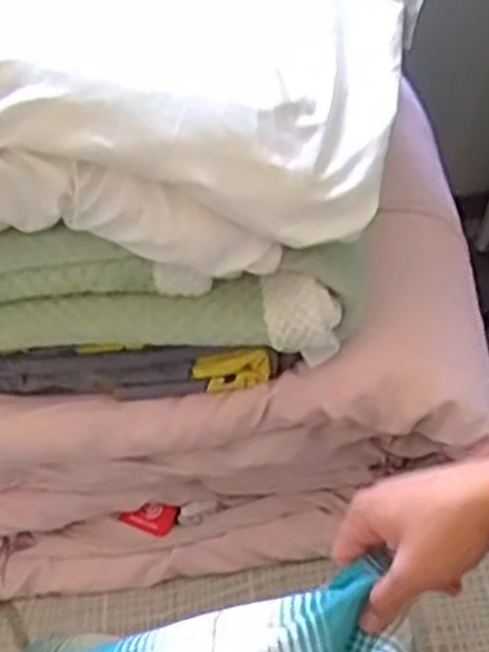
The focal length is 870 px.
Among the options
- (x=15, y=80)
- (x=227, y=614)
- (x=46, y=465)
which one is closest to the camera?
(x=227, y=614)

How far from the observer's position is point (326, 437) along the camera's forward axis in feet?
2.29

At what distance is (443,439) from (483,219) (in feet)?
3.06

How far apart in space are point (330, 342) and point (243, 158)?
0.15 meters

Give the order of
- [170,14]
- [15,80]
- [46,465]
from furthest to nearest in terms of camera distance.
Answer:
[170,14] → [46,465] → [15,80]

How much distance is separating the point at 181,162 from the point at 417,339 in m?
0.25

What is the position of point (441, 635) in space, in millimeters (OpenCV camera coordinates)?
(166, 259, 703)

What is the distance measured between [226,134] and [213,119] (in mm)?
12

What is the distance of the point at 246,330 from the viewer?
642 millimetres

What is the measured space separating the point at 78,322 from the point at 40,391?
0.307ft

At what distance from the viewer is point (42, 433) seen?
2.250 ft

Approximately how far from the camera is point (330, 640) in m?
0.50

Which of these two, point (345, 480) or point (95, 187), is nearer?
point (95, 187)

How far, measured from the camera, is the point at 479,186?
1.50 m

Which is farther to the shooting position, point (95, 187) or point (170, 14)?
point (170, 14)

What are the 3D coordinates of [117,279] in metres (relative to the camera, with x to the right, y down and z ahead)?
(-0.093, -0.033, 0.648)

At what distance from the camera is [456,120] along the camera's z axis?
4.778 feet

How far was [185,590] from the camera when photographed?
763mm

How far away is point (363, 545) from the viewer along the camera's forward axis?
1.722ft

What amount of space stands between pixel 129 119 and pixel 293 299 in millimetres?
165

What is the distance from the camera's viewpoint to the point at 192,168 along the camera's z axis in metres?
0.58

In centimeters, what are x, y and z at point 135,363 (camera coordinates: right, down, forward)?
(-8.7, 3.0, 69.1)

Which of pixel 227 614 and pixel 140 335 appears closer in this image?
pixel 227 614
